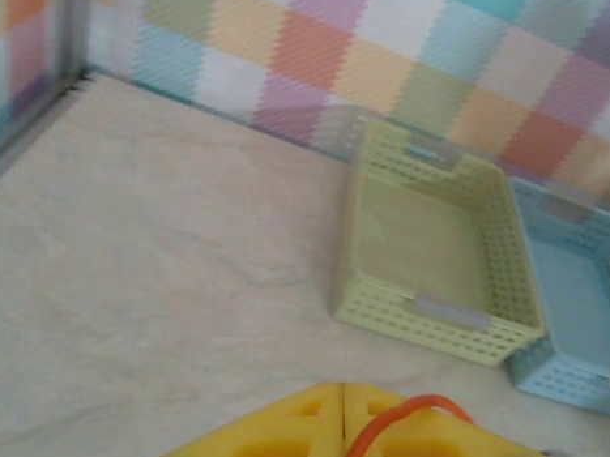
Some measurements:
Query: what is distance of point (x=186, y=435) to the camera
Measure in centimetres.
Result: 40.5 centimetres
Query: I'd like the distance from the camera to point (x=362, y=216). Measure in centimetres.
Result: 65.2 centimetres
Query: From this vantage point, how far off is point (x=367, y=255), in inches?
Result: 23.9 inches
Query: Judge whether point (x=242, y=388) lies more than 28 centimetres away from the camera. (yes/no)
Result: yes
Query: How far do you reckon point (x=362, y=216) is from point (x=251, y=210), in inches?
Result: 5.7 inches
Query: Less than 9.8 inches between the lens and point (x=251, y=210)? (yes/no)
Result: no
